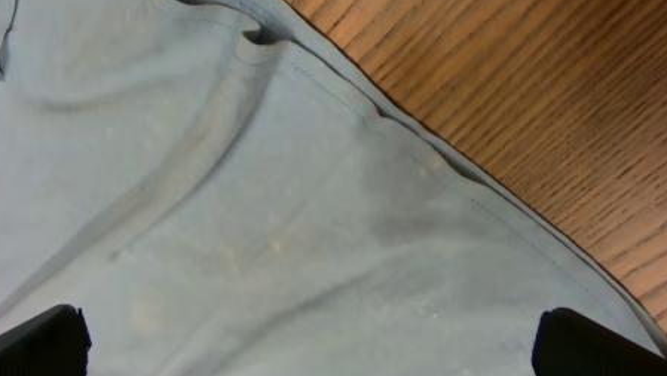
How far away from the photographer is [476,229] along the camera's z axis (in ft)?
0.72

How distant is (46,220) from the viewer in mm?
297

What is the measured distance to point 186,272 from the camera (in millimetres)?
280

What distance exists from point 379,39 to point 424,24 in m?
0.02

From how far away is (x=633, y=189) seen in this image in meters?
0.20

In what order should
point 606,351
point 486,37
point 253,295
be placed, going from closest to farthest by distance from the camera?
1. point 606,351
2. point 486,37
3. point 253,295

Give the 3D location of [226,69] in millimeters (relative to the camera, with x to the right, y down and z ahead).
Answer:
(-51, -56, 222)

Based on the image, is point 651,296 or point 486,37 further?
point 651,296

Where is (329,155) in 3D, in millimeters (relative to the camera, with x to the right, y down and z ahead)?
(-2, -15, 225)

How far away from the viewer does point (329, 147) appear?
0.734 ft

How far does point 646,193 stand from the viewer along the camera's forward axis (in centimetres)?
19.4

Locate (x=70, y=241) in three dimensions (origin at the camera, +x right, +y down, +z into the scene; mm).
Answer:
(-166, 34, 298)

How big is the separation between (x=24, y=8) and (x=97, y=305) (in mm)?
187

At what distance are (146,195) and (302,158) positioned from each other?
99 mm

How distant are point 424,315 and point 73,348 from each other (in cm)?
18.4

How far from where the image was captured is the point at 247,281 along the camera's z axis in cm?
26.9

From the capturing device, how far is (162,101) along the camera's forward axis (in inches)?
9.39

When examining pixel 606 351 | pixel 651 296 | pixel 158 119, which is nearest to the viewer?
pixel 606 351

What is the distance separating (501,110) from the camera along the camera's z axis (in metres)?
0.20

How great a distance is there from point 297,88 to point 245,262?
103 millimetres

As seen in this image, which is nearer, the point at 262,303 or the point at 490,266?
the point at 490,266

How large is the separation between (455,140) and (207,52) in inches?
4.74
